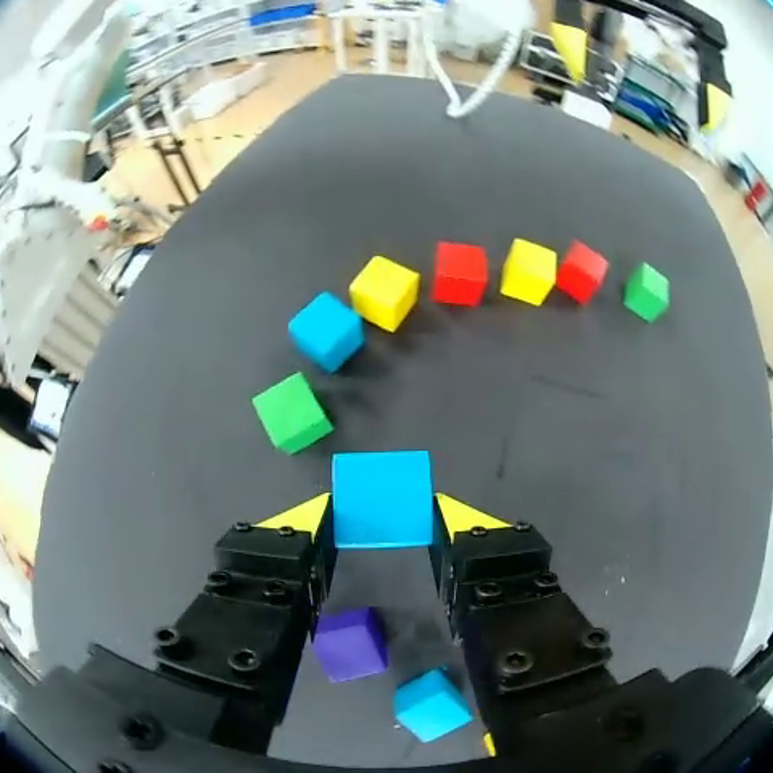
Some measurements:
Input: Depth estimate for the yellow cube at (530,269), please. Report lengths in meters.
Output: Somewhere near 0.205 meters.
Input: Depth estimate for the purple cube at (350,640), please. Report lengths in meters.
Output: Somewhere near 0.123 meters.
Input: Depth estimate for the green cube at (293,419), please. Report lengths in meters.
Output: Somewhere near 0.165 meters.
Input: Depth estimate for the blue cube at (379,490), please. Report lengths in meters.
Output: Somewhere near 0.100 meters.
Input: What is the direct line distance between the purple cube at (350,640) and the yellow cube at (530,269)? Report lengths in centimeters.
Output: That's roughly 23.8 centimeters.
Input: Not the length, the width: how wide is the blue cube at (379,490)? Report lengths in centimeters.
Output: Best guess: 3.1 centimeters.
